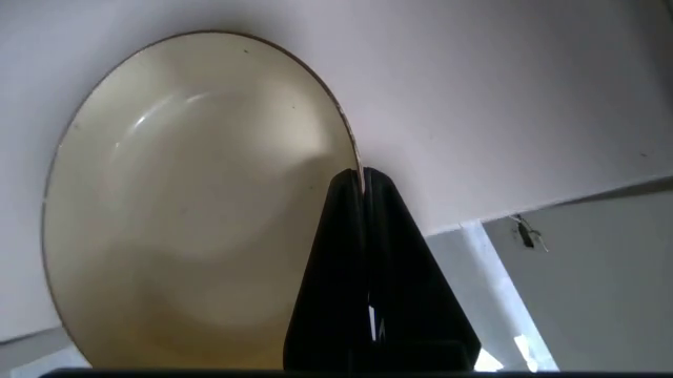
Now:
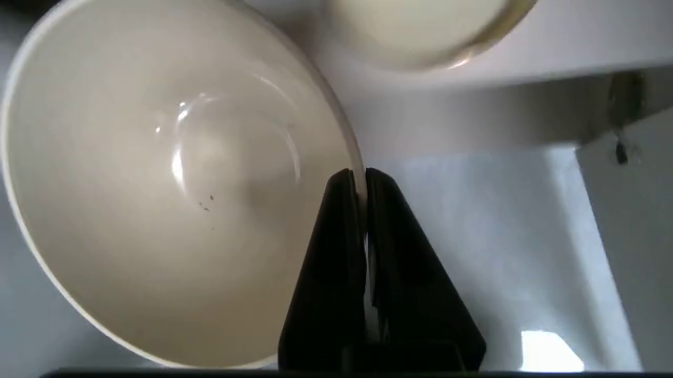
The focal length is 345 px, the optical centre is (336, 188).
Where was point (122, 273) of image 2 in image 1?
out of view
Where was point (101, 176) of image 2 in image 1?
out of view
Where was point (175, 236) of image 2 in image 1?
out of view
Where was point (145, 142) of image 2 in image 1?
out of view
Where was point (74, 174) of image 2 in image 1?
out of view
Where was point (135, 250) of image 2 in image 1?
out of view
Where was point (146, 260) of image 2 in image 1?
out of view
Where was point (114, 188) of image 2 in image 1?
out of view
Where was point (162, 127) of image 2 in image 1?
out of view
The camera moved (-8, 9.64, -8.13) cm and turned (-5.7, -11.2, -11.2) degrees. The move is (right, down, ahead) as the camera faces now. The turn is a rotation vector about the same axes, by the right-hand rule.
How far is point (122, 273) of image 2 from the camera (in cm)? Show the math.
Match in image 1: out of view, so can't triangulate
Depth by eye ≈ 17.9 cm
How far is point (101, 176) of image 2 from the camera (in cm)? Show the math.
Match in image 1: out of view, so can't triangulate
Depth by eye ≈ 18.5 cm
